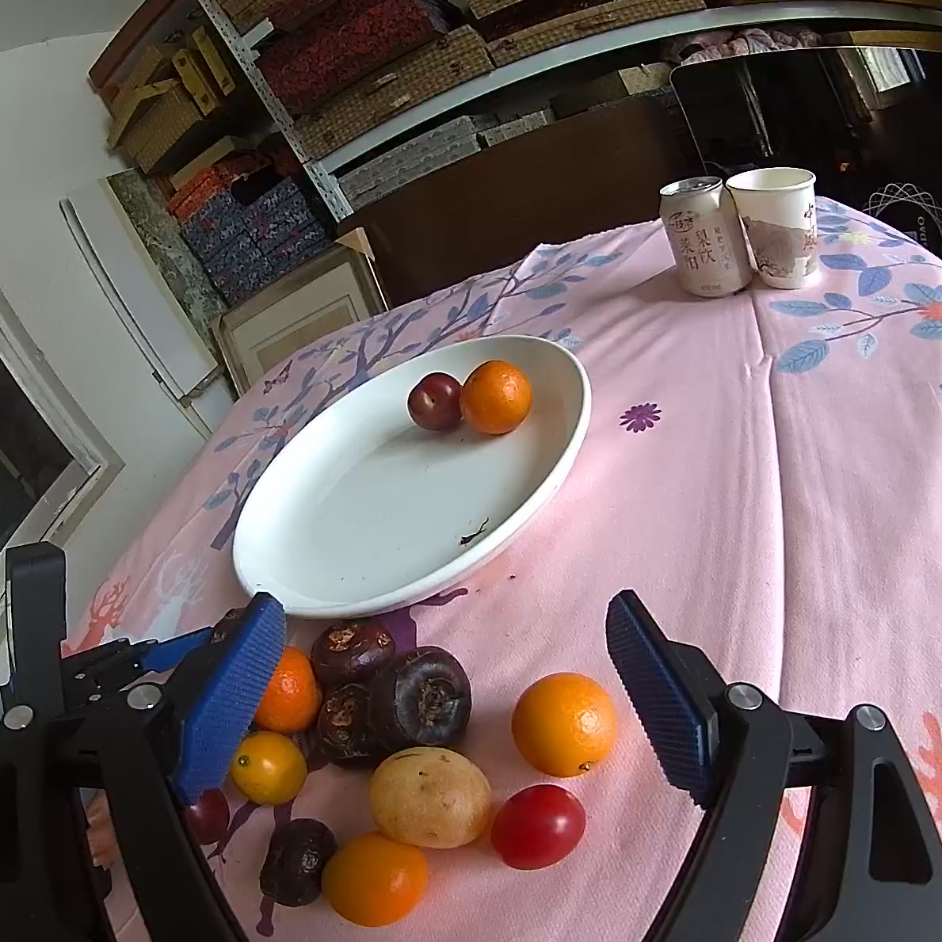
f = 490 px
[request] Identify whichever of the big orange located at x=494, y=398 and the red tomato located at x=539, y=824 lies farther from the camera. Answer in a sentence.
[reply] Between the big orange located at x=494, y=398 and the red tomato located at x=539, y=824, the greater distance from the camera belongs to the big orange.
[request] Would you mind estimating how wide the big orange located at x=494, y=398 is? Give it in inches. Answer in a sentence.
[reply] The real-world width of the big orange located at x=494, y=398 is close to 1.7 in.
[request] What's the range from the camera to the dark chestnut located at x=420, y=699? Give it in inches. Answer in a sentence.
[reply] In camera coordinates, the dark chestnut located at x=420, y=699 has a depth of 6.7 in.
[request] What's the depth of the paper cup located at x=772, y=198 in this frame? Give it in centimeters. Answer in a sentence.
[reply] The paper cup located at x=772, y=198 appears at a camera distance of 24.0 cm.
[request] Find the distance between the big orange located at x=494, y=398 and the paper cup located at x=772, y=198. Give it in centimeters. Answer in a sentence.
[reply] distance from the big orange located at x=494, y=398 to the paper cup located at x=772, y=198 is roughly 24.5 cm
